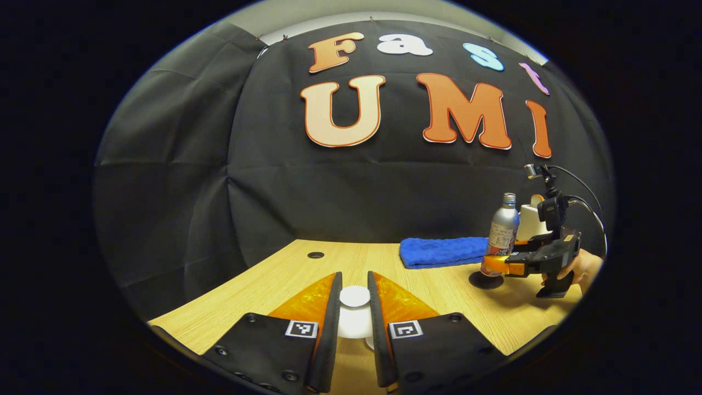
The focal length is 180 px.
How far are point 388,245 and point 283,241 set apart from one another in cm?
41.9

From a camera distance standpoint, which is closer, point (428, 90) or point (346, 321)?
point (346, 321)

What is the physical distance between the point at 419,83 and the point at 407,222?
1.949ft

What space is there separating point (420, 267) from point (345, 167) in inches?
17.00

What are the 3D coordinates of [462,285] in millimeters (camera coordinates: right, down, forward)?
(254, 218, 305)

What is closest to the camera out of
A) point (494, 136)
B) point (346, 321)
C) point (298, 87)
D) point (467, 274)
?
point (346, 321)

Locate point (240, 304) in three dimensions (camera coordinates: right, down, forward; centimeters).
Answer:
(-22.5, 23.5, 24.1)

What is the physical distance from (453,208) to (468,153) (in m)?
0.23

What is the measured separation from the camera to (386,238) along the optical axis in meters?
0.64

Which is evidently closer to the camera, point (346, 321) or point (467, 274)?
point (346, 321)

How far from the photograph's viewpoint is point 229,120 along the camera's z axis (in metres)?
0.52

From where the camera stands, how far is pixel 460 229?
1.849 feet

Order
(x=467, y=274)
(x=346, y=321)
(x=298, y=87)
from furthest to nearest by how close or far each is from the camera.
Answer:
(x=298, y=87) → (x=467, y=274) → (x=346, y=321)

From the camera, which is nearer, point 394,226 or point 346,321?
point 346,321

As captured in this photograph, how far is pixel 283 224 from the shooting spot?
65.8 cm

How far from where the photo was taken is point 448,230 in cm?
57.9

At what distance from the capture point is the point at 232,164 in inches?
23.15

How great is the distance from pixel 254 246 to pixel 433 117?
0.91m

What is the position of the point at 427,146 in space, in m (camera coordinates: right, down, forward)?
(0.256, -0.215, 0.532)

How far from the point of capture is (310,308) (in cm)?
8.5

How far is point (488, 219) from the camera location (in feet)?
1.69

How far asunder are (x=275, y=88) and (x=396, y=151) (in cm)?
58.0

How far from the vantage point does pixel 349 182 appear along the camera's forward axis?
0.60 metres
